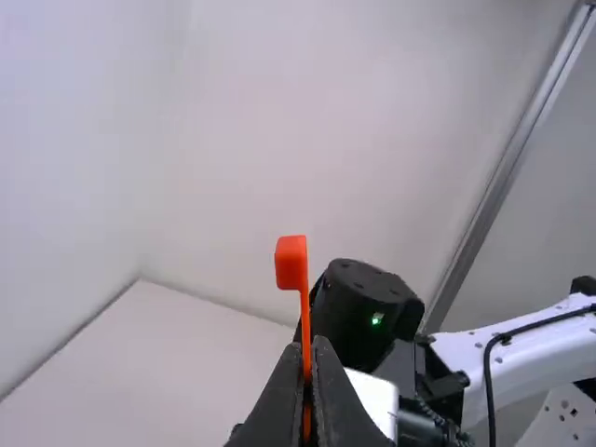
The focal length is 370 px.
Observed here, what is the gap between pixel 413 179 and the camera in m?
0.890

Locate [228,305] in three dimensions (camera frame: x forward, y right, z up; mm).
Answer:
(1018, -217, -221)

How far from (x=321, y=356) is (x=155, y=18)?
0.817m

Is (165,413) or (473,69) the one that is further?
(473,69)

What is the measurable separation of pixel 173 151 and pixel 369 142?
48.1 centimetres

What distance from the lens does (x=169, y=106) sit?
0.870 meters

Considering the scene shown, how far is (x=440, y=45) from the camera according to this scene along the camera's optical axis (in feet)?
2.614

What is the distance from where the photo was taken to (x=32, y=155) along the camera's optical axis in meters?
0.501

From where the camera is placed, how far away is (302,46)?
0.813 m

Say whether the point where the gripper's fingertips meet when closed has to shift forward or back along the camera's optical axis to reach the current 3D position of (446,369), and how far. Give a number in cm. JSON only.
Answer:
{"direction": "forward", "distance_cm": 19.4}

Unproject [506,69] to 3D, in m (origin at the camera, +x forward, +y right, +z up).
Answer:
(0.805, 0.448, 0.353)

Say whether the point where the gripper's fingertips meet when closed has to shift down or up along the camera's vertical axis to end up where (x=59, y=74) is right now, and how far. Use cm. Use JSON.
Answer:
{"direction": "up", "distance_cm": 25.0}

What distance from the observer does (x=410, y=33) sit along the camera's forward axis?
2.603 ft

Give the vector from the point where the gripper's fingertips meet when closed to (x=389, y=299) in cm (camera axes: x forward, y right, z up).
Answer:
(14.3, 5.4, -1.3)

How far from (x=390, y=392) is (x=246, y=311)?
0.904 metres

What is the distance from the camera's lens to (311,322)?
25.3cm

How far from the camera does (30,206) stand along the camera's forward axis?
528 millimetres

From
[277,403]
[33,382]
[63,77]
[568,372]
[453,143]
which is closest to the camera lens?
[277,403]

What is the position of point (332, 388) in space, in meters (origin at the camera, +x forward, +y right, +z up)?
(0.067, 0.005, -0.030)

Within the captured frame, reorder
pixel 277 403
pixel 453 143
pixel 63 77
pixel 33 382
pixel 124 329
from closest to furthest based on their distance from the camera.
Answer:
pixel 277 403, pixel 63 77, pixel 33 382, pixel 124 329, pixel 453 143

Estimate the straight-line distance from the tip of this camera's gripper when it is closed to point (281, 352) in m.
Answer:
0.861

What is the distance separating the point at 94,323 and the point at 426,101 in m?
0.894

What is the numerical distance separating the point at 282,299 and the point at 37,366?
551mm

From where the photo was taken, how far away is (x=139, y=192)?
0.861 metres

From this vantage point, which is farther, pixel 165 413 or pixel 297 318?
pixel 297 318

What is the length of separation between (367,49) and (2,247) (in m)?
0.766

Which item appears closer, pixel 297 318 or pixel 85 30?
pixel 85 30
